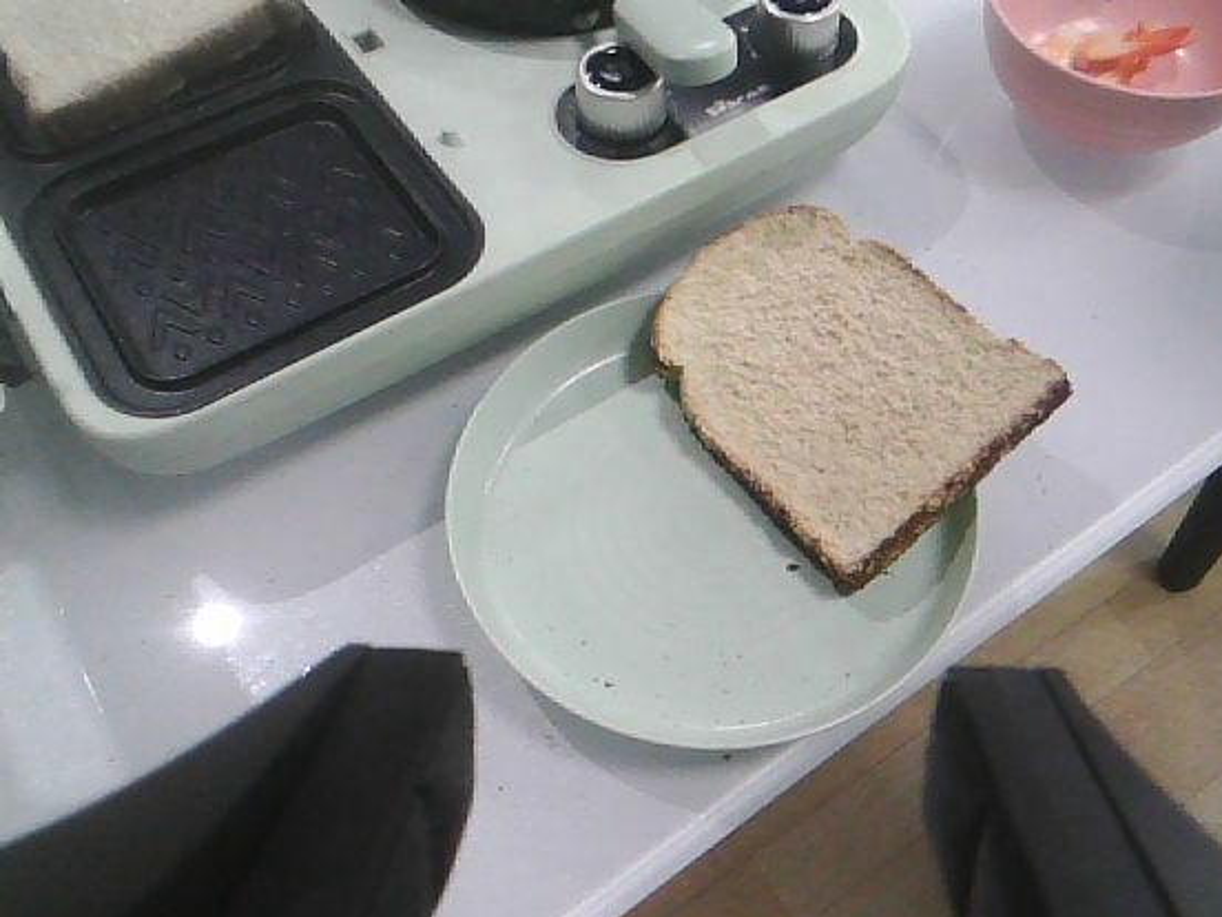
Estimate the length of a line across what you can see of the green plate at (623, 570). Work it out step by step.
True size ~ 17.6 cm
Opposite edges: (473, 416), (900, 685)
Size in the image = sqrt((900 - 473)**2 + (685 - 416)**2) = 505 px
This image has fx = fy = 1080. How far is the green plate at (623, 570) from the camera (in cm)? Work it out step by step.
Depth = focal length * true size / size in the image = 1080 * 17.6 / 505 = 37.6 cm
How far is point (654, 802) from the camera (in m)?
0.344
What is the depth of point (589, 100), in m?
0.399
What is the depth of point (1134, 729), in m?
1.161
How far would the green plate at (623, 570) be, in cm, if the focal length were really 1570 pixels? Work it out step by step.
Depth = focal length * true size / size in the image = 1570 * 17.6 / 505 = 54.7 cm
